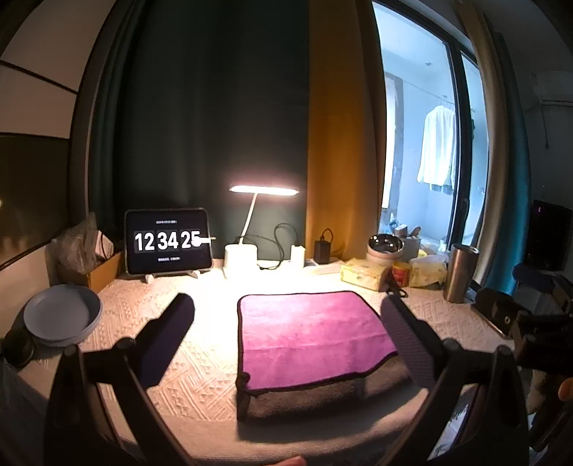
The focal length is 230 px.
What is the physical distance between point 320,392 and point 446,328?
0.348 m

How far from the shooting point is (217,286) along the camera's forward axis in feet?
1.776

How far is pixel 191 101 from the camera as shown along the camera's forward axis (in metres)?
0.533

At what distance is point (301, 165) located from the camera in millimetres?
651

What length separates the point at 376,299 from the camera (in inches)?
20.69

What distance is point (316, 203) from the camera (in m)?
0.705

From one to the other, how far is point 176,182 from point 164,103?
0.250m

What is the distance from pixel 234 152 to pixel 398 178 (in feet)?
7.452

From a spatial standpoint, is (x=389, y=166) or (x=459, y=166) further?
(x=389, y=166)

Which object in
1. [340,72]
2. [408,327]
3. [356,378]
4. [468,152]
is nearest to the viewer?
[408,327]

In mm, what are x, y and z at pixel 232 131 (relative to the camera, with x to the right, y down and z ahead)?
(-153, -291, 583)

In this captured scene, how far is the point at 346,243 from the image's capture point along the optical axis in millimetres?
738

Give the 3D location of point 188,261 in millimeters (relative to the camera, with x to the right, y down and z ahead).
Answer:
(-270, 79, 573)

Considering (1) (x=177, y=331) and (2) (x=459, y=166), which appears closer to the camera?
(1) (x=177, y=331)

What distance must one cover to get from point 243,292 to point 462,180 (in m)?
1.268

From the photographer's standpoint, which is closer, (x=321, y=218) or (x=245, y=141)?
(x=245, y=141)

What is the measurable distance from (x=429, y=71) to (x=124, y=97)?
3117 mm

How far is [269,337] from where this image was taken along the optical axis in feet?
1.203

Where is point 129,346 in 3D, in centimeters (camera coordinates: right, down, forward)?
(-5.9, 4.3, 6.1)

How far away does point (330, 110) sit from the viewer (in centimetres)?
62.0

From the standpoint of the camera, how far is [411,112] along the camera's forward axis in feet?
6.632

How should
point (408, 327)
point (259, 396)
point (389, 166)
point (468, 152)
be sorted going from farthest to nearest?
point (389, 166)
point (468, 152)
point (259, 396)
point (408, 327)

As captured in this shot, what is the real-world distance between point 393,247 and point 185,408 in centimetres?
69.8
